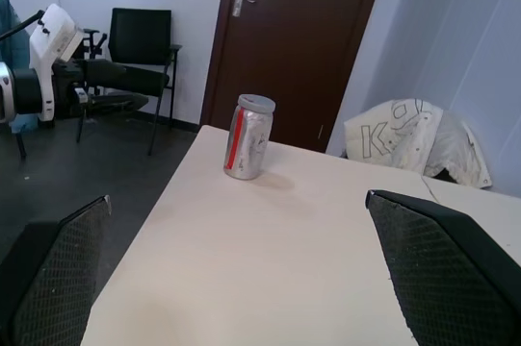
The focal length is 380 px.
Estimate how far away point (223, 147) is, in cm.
63.5
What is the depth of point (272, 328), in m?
0.31
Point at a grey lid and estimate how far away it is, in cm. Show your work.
Location: (259, 104)
Edges: (239, 99), (275, 108)
Apparent size = √((275 - 239)² + (108 - 99)²) = 37 px
Actual size ≈ 4.8 cm
Distance = focal length × actual size / apparent size = 380 × 4.8 / 37 = 49.3 cm
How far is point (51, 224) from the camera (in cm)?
7.5
